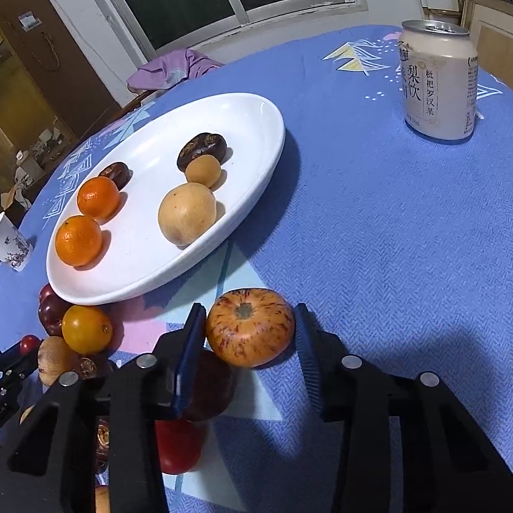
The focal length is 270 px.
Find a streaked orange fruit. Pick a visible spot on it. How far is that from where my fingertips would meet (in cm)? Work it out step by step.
Where the fingertips would meet: at (252, 317), depth ≈ 12.9 cm
Streaked orange fruit: at (249, 328), depth ≈ 10.8 cm
Forward = object depth − fingertip depth = 10.8 − 12.9 = -2.1 cm
Right of the fingertips ≈ -0.2 cm
Down from the fingertips ≈ -0.1 cm
Total distance = √(forward² + right² + down²) = √((-2.1)² + (-0.2)² + (-0.1)²) = 2.1 cm
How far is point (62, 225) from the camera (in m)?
0.195
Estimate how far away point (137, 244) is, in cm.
20.7
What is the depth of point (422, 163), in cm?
15.8
